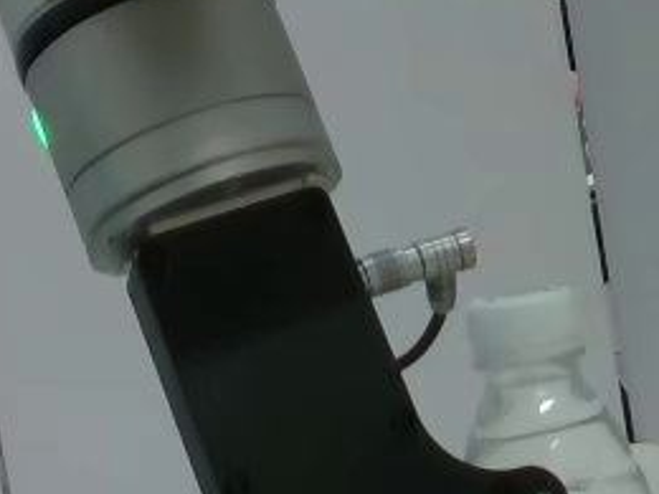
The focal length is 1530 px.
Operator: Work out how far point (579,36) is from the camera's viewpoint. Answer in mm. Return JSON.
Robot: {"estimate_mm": 995}
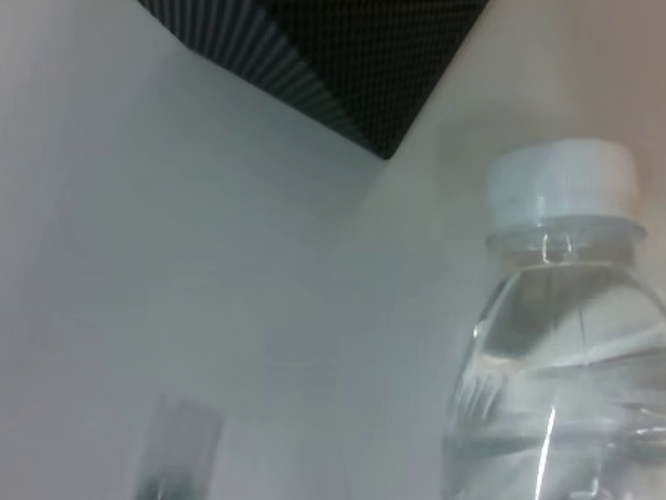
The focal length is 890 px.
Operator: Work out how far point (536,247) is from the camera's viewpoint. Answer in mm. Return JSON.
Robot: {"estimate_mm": 206}
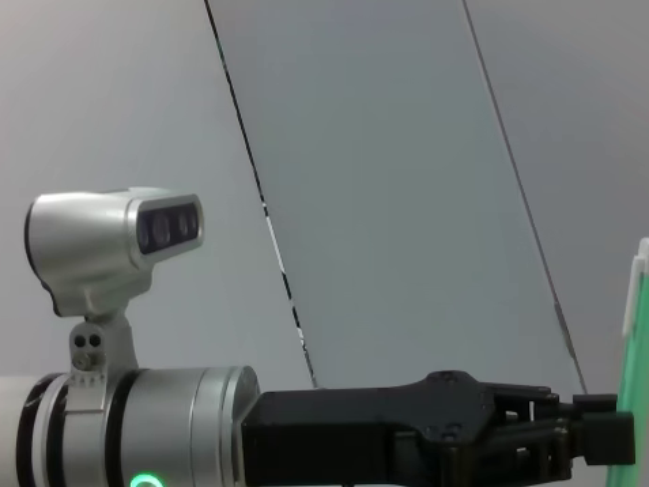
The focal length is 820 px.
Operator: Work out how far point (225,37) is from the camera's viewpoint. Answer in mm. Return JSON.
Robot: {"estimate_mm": 1039}
